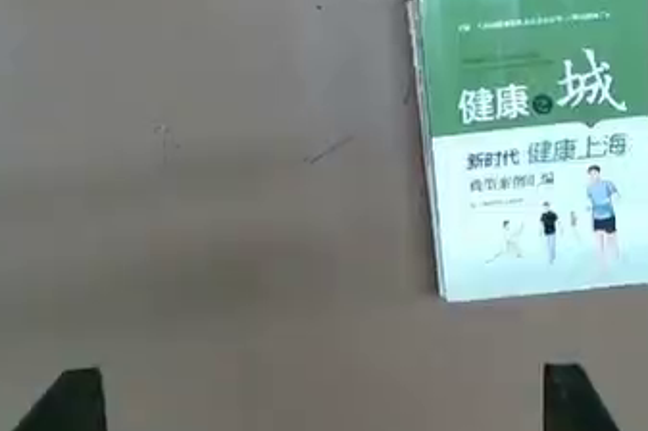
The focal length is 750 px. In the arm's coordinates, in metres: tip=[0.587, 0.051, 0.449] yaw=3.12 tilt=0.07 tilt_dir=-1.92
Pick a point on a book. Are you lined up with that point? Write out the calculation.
Book: at (533, 66)
Spot straight below the gripper: (350, 151)
Gap right in the image ≈ 0.137 m
Gap up in the image ≈ 0.066 m
Image right, in the arm's axes = (cos(yaw), sin(yaw)) = (cos(3.12), sin(3.12)) = (-1.000, 0.022)
Image up, in the arm's axes = (-sin(yaw), cos(yaw)) = (-0.022, -1.000)
Move = gap right × image right + gap up × image up = 0.137 × (-1.000, 0.022) + 0.066 × (-0.022, -1.000) = (-0.138, -0.063) m
Target = tip + move = (0.587, 0.051) + (-0.138, -0.063) = (0.449, -0.012) m
Length of the move = √((-0.138)² + (-0.063)²) = 0.152 m
Lined up (within 0.02 m)? 0.152 ≥ 0.02, so no
